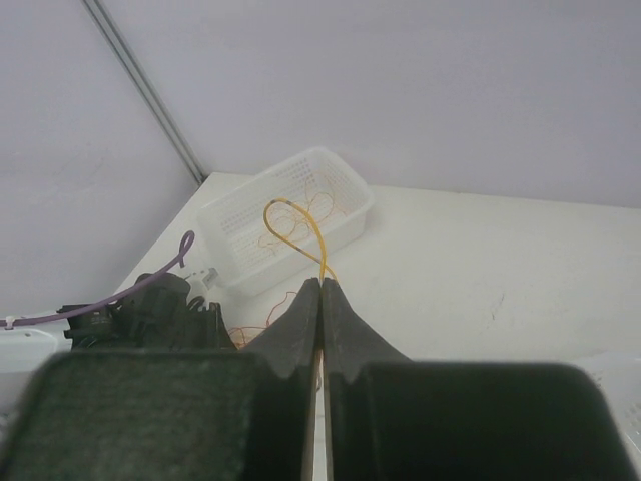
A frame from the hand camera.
- Quick one: pixel x=142, y=225 nearer the lens than pixel x=242, y=196?
A: No B: Yes
- A: No
- If you measured straight from pixel x=421, y=23 to pixel x=249, y=291 with a ruler, what would you get?
A: 55.6 cm B: 31.2 cm
- A: 55.6 cm
- More than 100 cm between the camera and pixel x=421, y=23?
A: Yes B: No
- B: No
- Please tell me the depth of pixel x=485, y=24 as seen from the camera.
A: 30.4 cm B: 59.4 cm
- B: 59.4 cm
- Depth reading at pixel x=249, y=291?
A: 126.1 cm B: 75.6 cm
- B: 75.6 cm
- At what distance from the camera does pixel x=161, y=152 appear?
A: 162.3 cm B: 250.6 cm C: 105.1 cm D: 387.0 cm
- C: 105.1 cm
- For this image, determine the depth of pixel x=83, y=94.
A: 83.5 cm B: 59.3 cm
- A: 83.5 cm
